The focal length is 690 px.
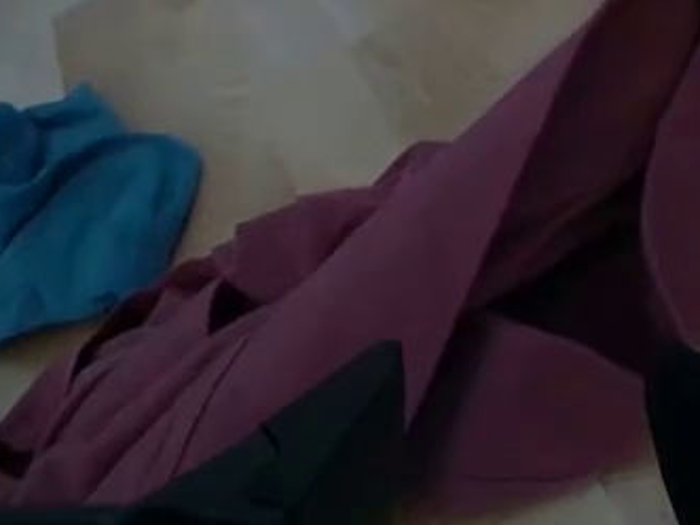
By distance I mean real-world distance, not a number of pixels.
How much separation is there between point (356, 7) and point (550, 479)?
21.6 centimetres

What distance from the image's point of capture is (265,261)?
0.615 ft

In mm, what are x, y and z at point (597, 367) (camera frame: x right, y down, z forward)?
(56, 24, 150)

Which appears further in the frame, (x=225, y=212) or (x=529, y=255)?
(x=225, y=212)

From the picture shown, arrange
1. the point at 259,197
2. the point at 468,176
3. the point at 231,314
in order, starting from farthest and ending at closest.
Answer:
the point at 259,197
the point at 231,314
the point at 468,176

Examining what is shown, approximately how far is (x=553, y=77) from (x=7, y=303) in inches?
8.49

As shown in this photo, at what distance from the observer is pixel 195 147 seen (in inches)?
11.76

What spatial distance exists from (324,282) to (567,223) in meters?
0.06

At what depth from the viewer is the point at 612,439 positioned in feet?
0.52

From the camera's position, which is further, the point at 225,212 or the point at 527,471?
the point at 225,212

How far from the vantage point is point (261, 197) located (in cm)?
26.8

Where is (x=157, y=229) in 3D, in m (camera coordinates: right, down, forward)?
(-0.071, -0.013, 0.273)

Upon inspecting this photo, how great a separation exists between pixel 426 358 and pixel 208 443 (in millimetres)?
52

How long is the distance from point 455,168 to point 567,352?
49 mm

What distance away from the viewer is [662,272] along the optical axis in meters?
0.15

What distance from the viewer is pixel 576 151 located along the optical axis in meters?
0.16

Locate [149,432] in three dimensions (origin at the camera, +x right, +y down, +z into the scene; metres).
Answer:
(-0.046, 0.040, 0.171)

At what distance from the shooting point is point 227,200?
0.907 feet

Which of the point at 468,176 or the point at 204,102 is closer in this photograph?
the point at 468,176

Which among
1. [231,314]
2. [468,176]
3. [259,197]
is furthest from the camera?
[259,197]

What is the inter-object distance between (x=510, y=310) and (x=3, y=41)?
0.36 meters

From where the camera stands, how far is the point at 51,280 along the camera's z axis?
27.1cm

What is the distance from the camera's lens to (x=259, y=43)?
314 mm
